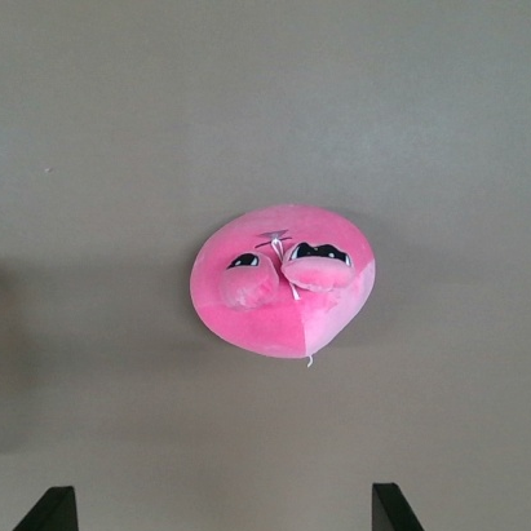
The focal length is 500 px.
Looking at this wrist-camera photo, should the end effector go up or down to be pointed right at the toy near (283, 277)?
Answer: Up
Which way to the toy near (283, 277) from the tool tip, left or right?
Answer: Right
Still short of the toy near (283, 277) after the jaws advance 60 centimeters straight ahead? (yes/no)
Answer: No
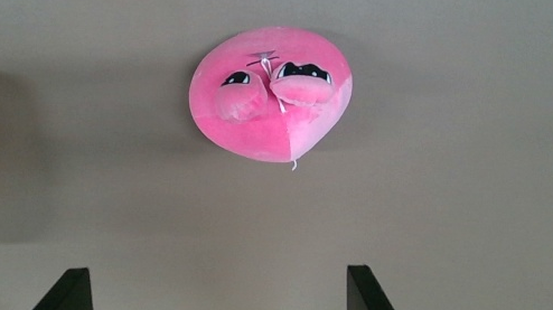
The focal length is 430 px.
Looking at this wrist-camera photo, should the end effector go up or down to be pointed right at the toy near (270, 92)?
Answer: Up
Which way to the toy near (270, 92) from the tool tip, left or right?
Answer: Right
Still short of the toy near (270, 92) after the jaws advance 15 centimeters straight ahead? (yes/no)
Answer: Yes
